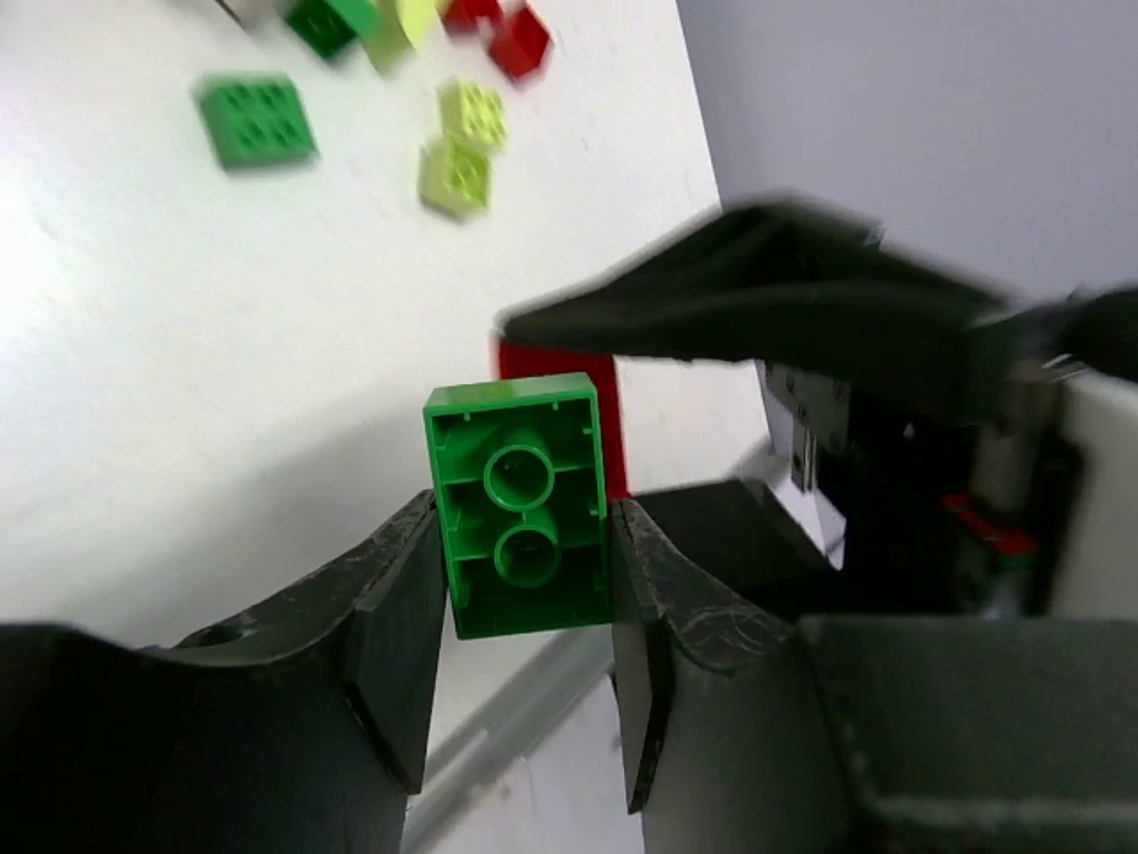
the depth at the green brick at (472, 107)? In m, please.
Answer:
0.389
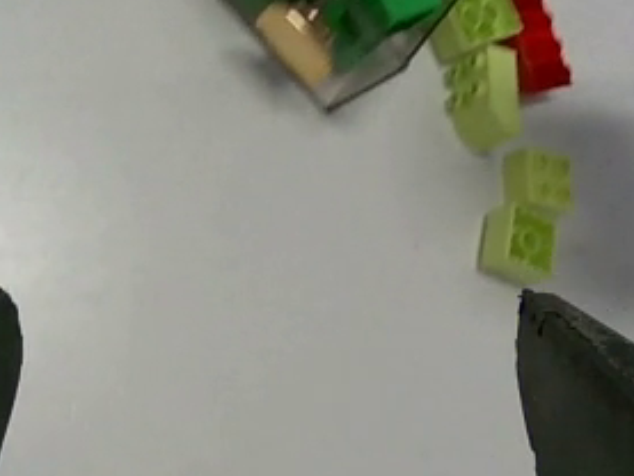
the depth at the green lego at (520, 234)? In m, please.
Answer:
0.460
